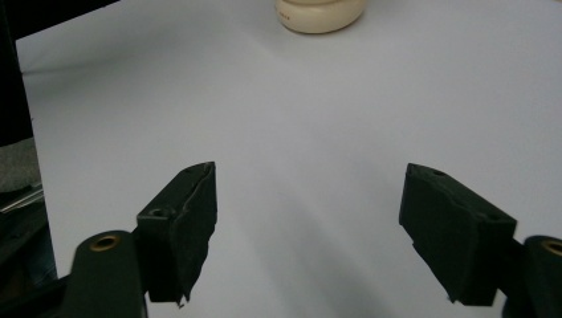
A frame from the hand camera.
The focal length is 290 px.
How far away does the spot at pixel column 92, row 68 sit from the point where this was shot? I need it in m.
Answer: 0.351
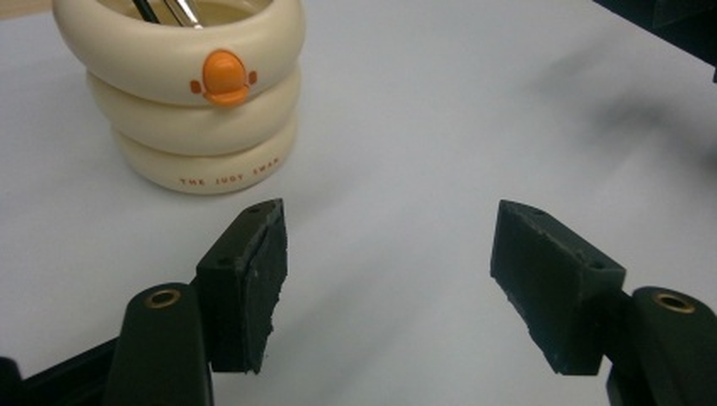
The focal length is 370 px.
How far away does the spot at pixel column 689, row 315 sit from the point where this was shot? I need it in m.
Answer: 0.061
